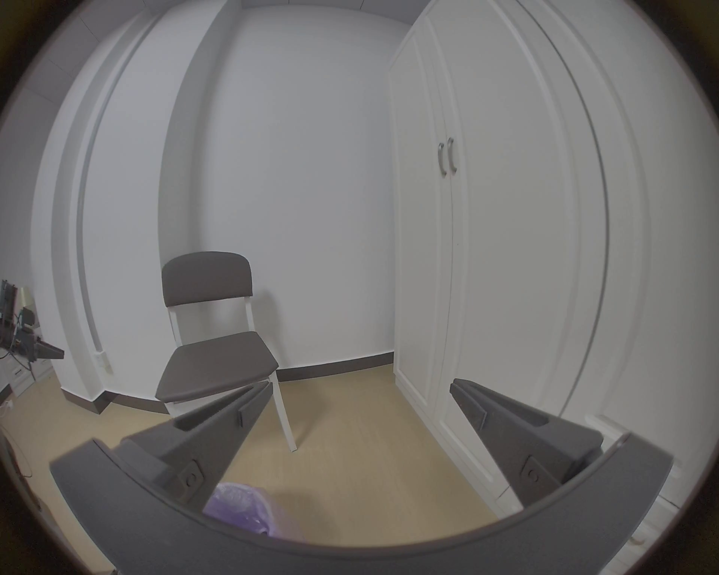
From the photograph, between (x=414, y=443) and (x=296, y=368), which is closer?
(x=414, y=443)

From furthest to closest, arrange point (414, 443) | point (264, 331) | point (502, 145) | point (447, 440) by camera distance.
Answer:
point (264, 331)
point (414, 443)
point (447, 440)
point (502, 145)

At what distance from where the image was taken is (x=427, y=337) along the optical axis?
0.712 metres

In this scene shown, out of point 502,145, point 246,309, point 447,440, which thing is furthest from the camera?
point 246,309

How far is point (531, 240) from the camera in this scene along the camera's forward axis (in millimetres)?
302

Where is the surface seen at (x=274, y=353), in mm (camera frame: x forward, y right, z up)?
(1042, -493, -384)

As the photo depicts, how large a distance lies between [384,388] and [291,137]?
1.494 metres

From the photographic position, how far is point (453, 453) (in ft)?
1.772

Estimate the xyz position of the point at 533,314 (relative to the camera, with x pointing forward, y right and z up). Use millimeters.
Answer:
(311, 354, -55)

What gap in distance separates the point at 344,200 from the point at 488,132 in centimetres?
78.4

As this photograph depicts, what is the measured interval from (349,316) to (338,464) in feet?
2.464

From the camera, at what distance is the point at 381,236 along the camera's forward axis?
109.9 cm

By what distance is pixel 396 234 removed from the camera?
875 mm

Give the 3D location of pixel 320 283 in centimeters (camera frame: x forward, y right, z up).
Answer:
(105.5, -21.1, 2.1)

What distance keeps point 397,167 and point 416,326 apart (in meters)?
0.707

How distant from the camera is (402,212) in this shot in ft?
2.637

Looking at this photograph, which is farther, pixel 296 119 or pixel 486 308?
pixel 296 119

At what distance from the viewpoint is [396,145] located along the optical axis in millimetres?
766

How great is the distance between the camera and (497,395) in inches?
2.52

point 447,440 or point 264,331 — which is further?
point 264,331

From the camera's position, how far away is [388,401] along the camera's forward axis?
3.054 feet

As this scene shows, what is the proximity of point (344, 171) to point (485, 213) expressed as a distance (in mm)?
826

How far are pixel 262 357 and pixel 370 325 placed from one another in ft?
2.360
